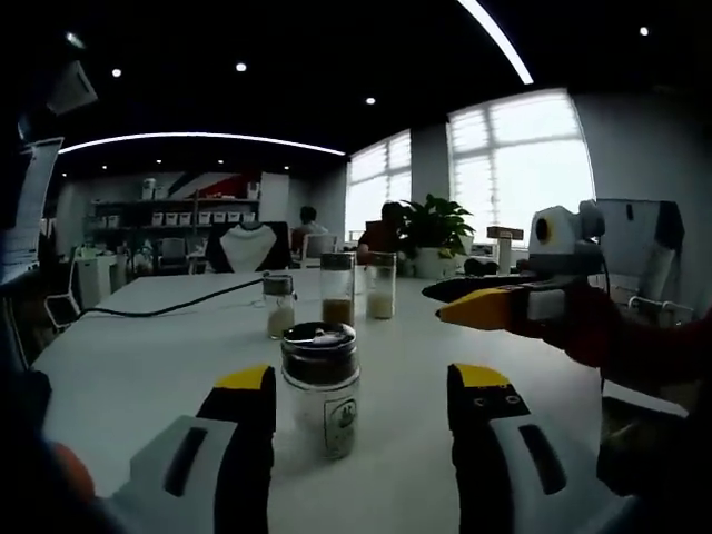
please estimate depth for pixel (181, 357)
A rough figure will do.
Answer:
0.2 meters
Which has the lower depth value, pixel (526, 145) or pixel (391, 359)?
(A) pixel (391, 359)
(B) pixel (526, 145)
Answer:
A
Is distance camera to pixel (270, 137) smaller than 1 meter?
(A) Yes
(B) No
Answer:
B
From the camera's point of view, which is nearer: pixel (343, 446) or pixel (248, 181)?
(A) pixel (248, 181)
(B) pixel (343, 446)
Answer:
B
